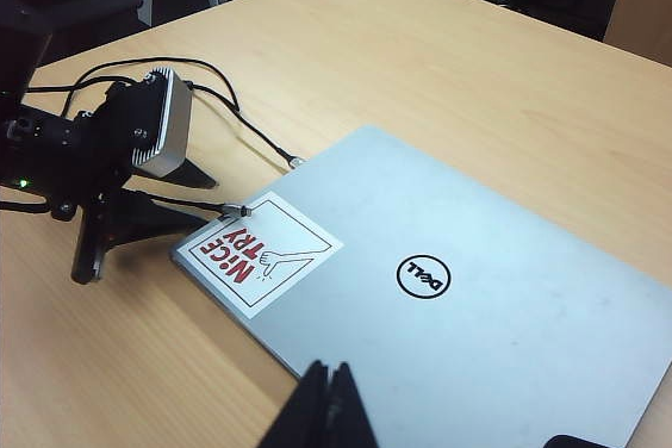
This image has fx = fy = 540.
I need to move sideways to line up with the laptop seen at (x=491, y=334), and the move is 7.8 centimeters to the right.
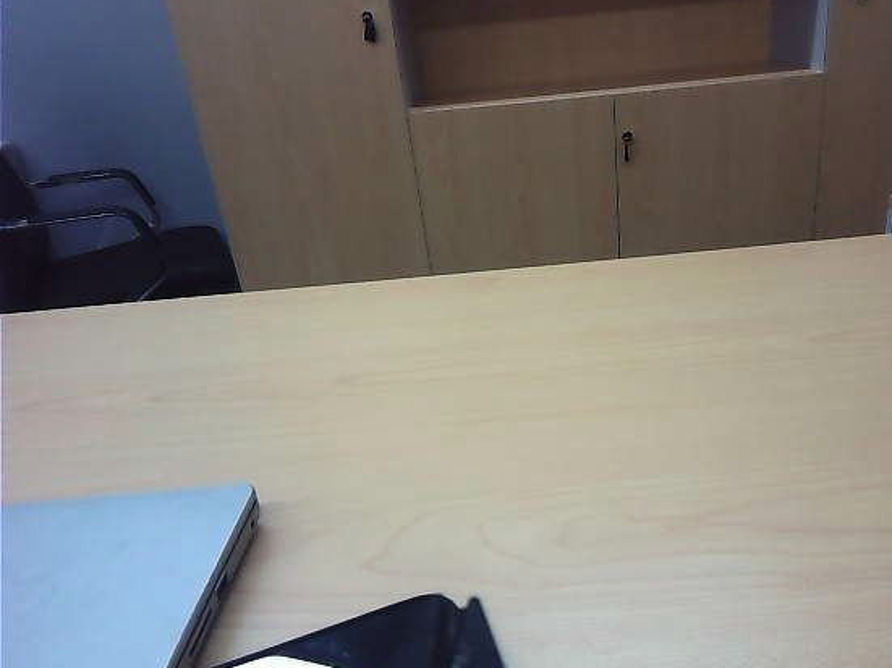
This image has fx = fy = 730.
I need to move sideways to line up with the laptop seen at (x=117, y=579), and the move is 17.9 centimeters to the left.
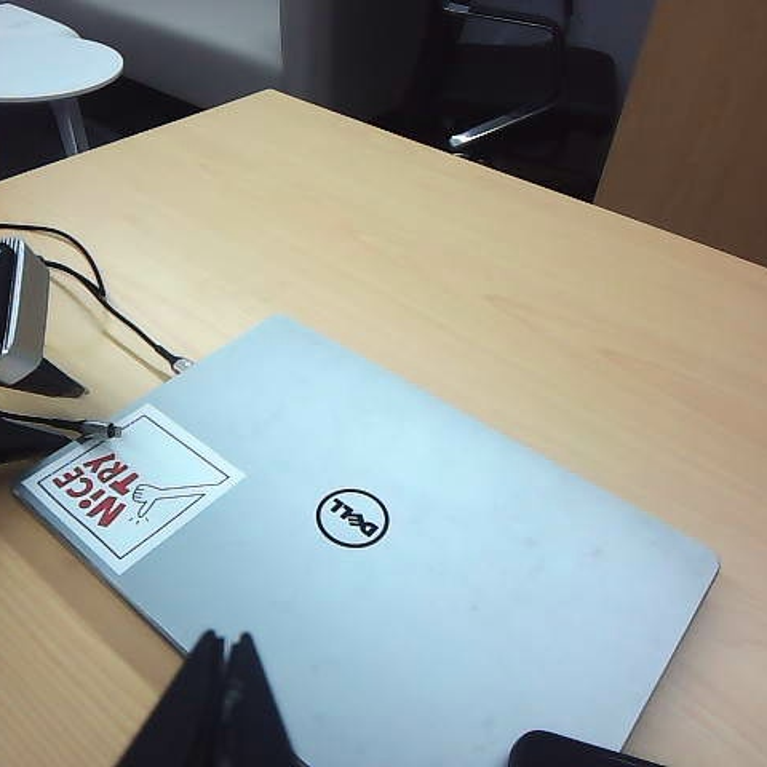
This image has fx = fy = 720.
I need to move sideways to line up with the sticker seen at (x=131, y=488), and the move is 9.1 centimeters to the left.
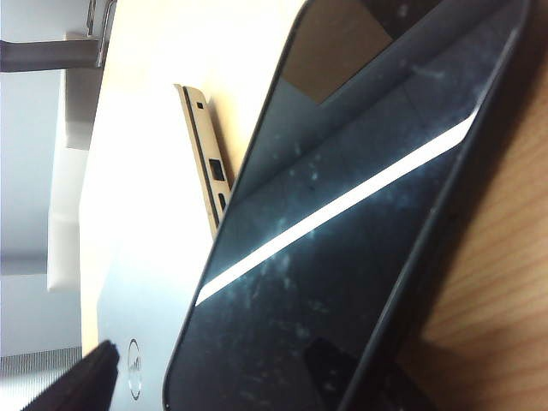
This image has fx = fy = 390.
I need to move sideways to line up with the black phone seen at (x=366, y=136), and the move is 3.0 centimeters to the right.
